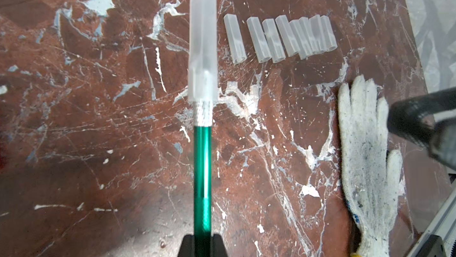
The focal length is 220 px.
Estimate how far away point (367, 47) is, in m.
0.322
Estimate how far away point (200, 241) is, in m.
0.087
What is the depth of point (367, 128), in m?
0.282
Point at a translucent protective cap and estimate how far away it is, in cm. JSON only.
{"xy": [202, 46], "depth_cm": 8.2}
